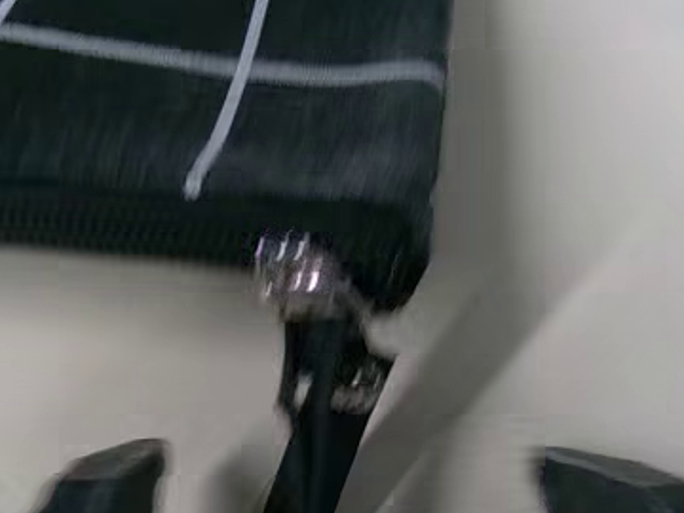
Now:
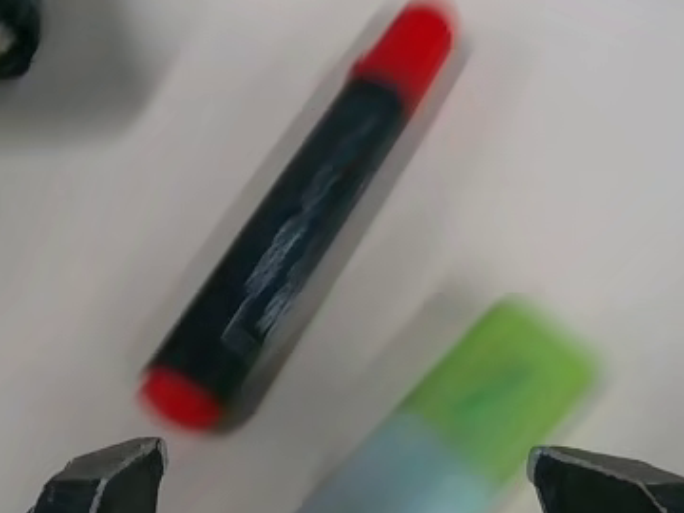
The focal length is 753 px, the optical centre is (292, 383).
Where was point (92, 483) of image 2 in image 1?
on the gripper
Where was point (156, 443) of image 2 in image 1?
on the gripper
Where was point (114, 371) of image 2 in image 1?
out of view
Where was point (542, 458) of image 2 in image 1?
on the gripper
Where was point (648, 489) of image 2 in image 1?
on the gripper
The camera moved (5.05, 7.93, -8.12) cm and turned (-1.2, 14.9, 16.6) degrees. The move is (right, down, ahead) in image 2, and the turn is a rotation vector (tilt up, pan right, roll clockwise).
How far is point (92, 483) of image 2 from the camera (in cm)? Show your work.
Match in image 1: it moves with the camera, so can't triangulate
Estimated depth ≈ 7.6 cm
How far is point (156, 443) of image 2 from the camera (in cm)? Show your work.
Match in image 1: it moves with the camera, so can't triangulate
Estimated depth ≈ 10.0 cm
